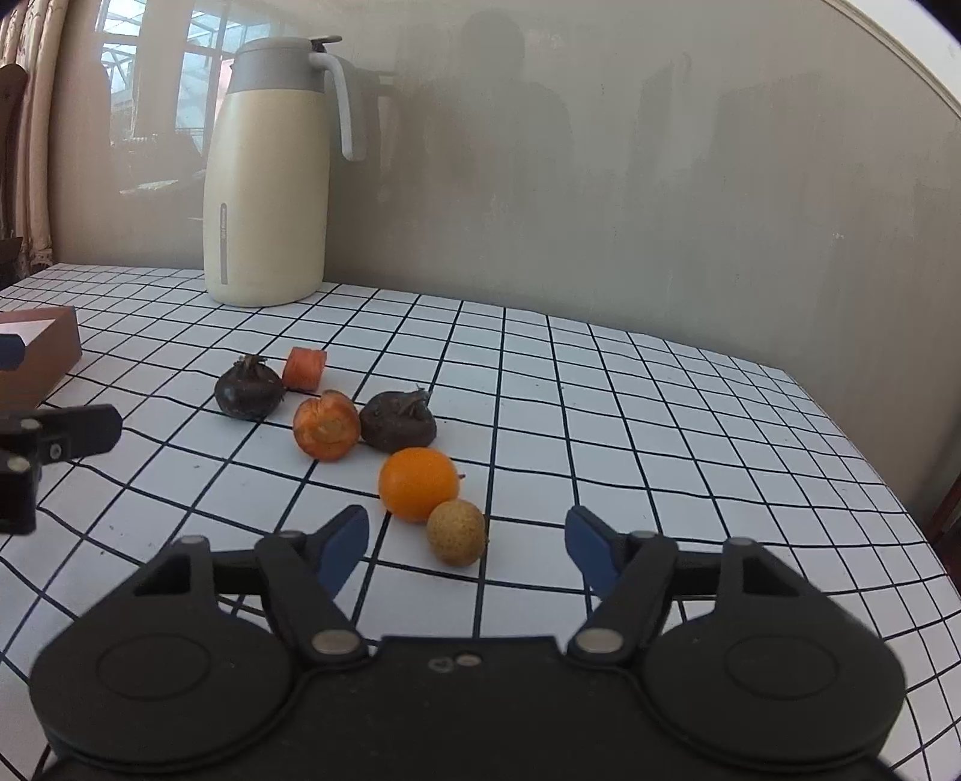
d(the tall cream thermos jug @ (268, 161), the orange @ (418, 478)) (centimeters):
33.1
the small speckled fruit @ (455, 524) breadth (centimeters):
2.5
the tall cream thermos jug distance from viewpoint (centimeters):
33.2
